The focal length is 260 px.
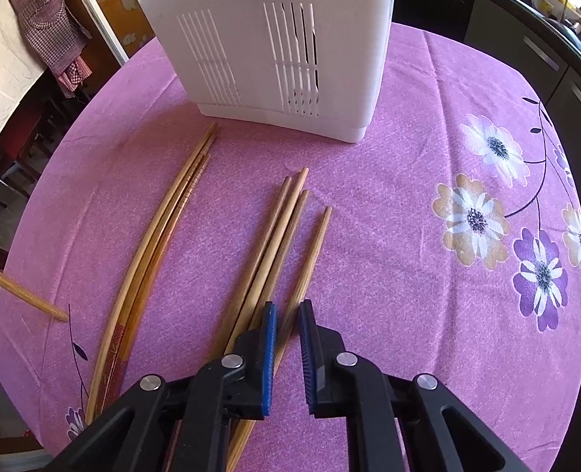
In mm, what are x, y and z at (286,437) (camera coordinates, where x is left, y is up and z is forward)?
(2, -101, 103)

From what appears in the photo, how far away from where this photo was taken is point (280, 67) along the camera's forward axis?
0.121 metres

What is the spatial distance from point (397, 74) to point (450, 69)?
79mm

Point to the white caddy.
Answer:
(269,40)

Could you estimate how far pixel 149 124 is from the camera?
0.649ft

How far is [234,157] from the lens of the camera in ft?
0.553

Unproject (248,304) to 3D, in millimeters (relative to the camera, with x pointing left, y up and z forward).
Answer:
(21, -35, 129)

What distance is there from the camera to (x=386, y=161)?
15.6cm

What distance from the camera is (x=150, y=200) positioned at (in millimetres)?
164

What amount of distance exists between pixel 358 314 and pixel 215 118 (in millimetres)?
173

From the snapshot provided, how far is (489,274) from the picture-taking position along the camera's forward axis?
0.122 m

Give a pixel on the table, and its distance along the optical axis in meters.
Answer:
(392, 230), 0.139 meters

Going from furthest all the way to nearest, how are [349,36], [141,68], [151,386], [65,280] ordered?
[141,68]
[65,280]
[349,36]
[151,386]

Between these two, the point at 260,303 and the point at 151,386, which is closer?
the point at 151,386

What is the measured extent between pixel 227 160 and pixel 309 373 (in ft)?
0.464

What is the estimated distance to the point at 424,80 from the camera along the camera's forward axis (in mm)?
188

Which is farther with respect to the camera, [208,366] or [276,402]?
[276,402]

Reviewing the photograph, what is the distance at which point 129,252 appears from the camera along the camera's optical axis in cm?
15.1

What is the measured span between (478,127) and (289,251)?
191 mm
